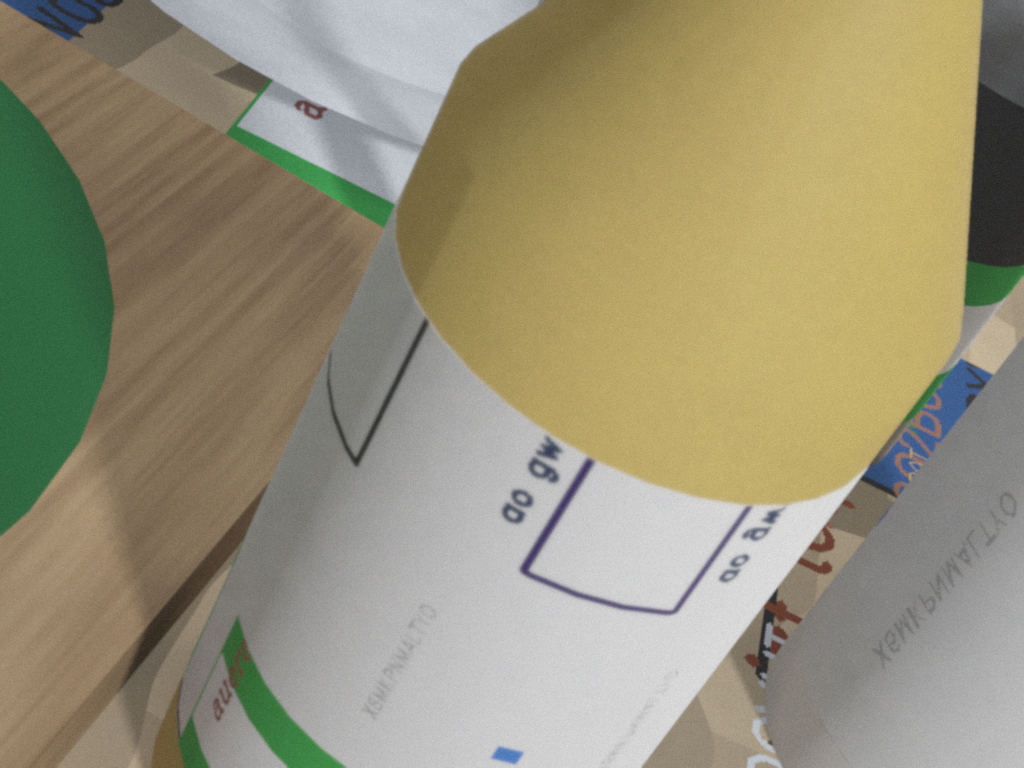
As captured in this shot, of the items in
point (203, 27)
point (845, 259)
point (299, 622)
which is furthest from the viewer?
point (203, 27)

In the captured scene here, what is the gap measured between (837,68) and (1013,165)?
184mm

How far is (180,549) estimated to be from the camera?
271mm

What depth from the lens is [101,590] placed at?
25.9cm

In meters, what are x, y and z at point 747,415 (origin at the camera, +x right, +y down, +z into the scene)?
(0.024, 0.003, 0.174)

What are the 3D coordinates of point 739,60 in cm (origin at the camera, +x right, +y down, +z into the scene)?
(2.2, -3.2, 16.6)

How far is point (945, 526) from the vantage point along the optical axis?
282 millimetres

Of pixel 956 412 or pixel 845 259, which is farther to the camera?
pixel 956 412

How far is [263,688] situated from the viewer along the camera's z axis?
0.22 m

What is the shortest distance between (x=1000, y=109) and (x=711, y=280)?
0.18 m

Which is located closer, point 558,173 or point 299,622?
point 558,173

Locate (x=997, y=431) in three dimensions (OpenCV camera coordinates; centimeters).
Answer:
(7.9, 0.8, 27.5)

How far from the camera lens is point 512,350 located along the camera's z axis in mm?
178

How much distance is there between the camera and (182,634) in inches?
11.02

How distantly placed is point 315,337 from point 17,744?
113mm

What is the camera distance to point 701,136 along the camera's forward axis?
6.58 inches

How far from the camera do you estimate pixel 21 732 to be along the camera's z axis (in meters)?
0.23

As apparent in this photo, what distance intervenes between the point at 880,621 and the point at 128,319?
0.14 m

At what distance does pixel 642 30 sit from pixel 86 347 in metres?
0.13

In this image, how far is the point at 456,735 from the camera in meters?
0.21

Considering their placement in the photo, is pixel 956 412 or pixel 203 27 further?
pixel 956 412

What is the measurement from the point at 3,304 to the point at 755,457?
14.9 centimetres

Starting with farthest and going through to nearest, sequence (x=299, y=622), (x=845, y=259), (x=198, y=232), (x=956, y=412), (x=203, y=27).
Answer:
(x=956, y=412) → (x=203, y=27) → (x=198, y=232) → (x=299, y=622) → (x=845, y=259)
